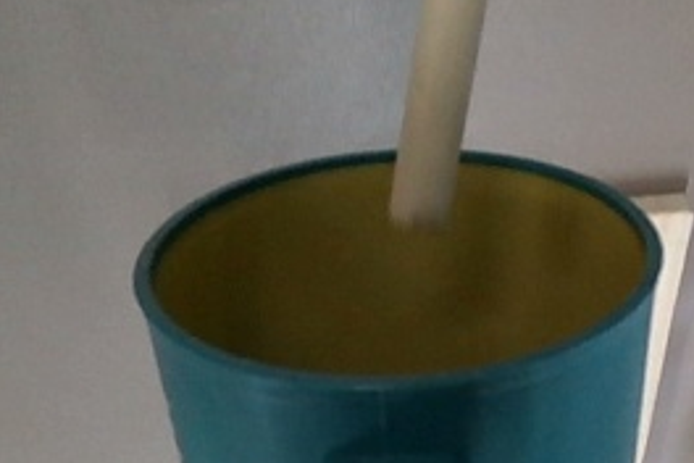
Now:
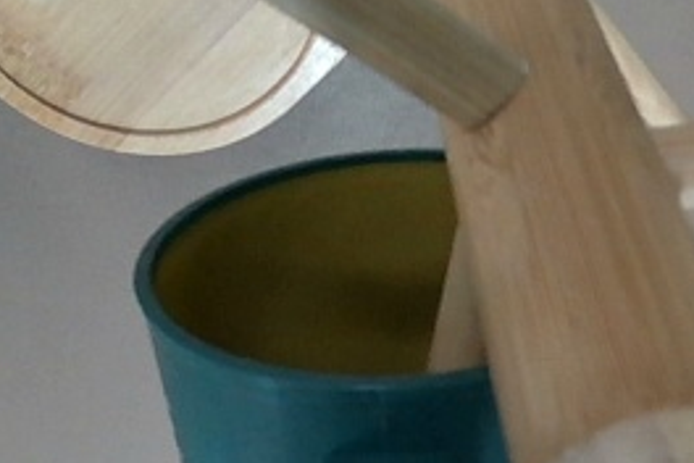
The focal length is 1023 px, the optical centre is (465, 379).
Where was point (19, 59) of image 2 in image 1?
out of view
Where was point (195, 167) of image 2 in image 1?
out of view
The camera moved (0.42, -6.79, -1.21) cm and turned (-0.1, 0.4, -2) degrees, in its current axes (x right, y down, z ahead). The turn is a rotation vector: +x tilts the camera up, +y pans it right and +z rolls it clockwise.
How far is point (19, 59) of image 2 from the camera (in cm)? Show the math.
Match in image 1: out of view, so can't triangulate
Estimated depth ≈ 34.2 cm
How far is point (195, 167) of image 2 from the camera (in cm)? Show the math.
Match in image 1: out of view, so can't triangulate
Estimated depth ≈ 39.4 cm
